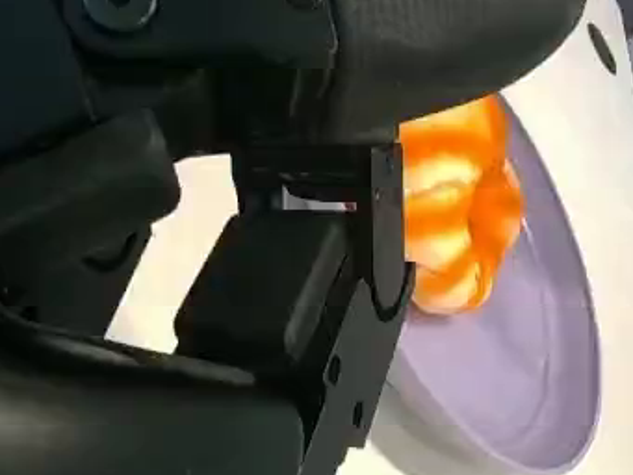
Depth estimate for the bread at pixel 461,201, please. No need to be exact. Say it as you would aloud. Twenty-five centimetres.
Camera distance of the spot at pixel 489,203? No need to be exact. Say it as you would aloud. Twenty-seven centimetres.
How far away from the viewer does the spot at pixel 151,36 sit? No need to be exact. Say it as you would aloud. Seven centimetres.
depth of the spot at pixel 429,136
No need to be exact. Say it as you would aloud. Twenty-five centimetres.
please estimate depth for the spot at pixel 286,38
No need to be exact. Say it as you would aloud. Seven centimetres.
